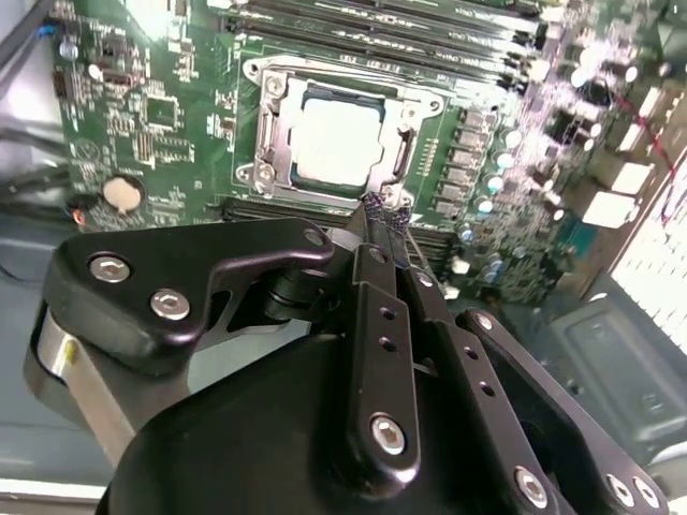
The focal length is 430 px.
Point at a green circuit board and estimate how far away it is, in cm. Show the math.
Position in the image: (261, 107)
Opposite edges: (67, 142), (588, 152)
Span in pixels = √((588 - 67)² + (152 - 142)²) = 521 px
True span ≈ 28.5 cm
Depth = focal length · true span / span in pixels = 430 · 28.5 / 521 = 23.5 cm
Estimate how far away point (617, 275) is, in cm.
23.2
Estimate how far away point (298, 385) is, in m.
0.073
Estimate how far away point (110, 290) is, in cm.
6.8
